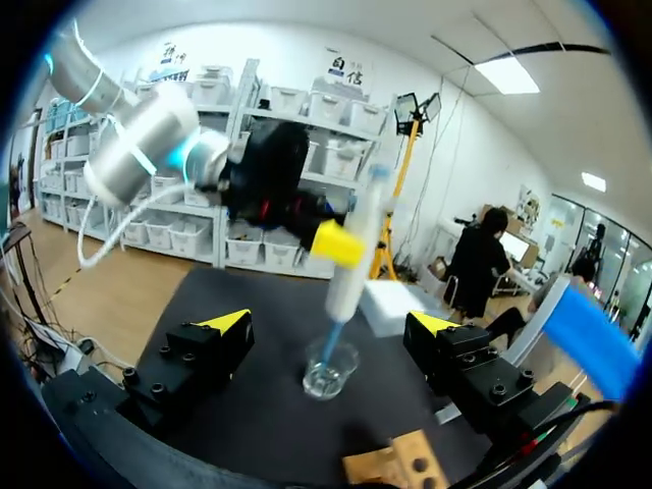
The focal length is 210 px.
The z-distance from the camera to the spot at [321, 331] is 39.6cm.
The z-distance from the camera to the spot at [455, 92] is 196.2cm.
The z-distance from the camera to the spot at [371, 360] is 34.7cm.
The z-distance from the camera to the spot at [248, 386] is 24.2cm.
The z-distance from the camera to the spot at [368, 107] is 143.8cm.
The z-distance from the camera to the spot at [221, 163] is 23.3cm.
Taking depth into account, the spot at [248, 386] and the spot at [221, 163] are 31.0cm apart.
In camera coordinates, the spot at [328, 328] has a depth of 41.0cm.
